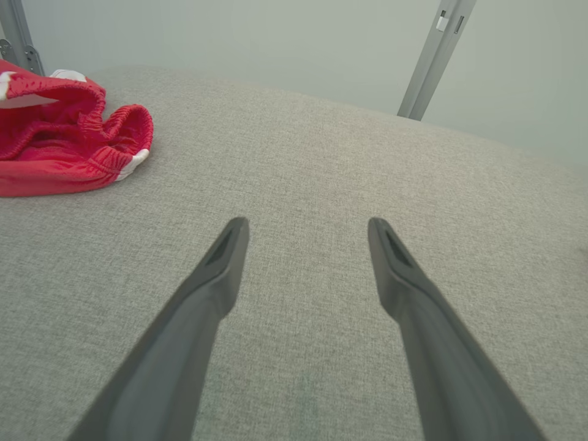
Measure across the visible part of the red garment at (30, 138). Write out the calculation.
Actual size ≈ 7.9 cm
Endpoints: (21, 195), (41, 76)
Apparent size = √((41 - 21)² + (195 - 76)²) = 121 px
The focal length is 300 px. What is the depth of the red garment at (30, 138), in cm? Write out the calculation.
Distance = focal length × actual size / apparent size = 300 × 7.9 / 121 = 19.6 cm
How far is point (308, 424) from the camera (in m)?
0.14
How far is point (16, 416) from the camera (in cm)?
12.0
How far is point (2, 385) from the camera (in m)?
0.13
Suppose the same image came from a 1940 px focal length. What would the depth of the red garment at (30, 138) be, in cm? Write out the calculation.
Distance = focal length × actual size / apparent size = 1940 × 7.9 / 121 = 126.7 cm
